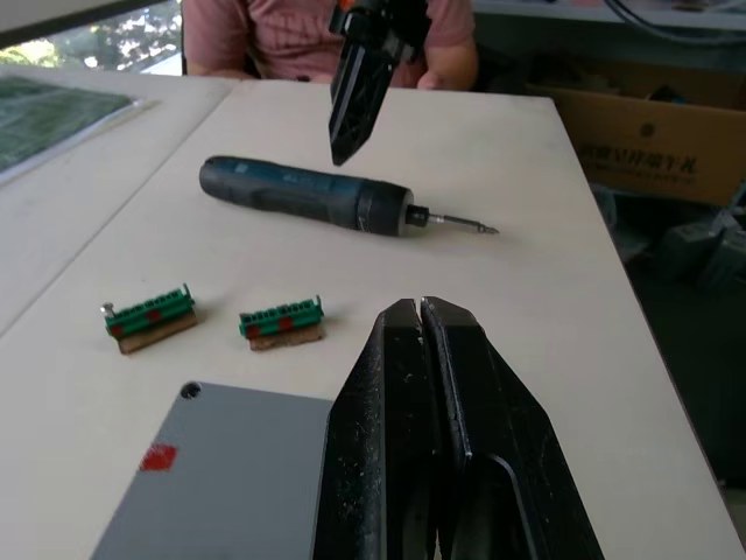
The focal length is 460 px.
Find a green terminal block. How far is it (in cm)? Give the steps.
Position in the image: (286, 317)
Edge pixels: (239, 328), (322, 309)
Span in the image = √((322 - 239)² + (328 - 309)²) = 85 px
True span ≈ 4.8 cm
Distance from the camera = focal length · true span / span in the image = 460 · 4.8 / 85 = 26.0 cm
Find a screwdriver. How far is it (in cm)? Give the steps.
Position in the image: (364, 204)
Edge pixels: (199, 173), (496, 229)
Span in the image = √((496 - 199)² + (229 - 173)²) = 302 px
True span ≈ 23.5 cm
Distance from the camera = focal length · true span / span in the image = 460 · 23.5 / 302 = 35.8 cm
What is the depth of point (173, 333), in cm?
26.8
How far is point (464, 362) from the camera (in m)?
0.07
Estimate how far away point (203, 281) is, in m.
0.30
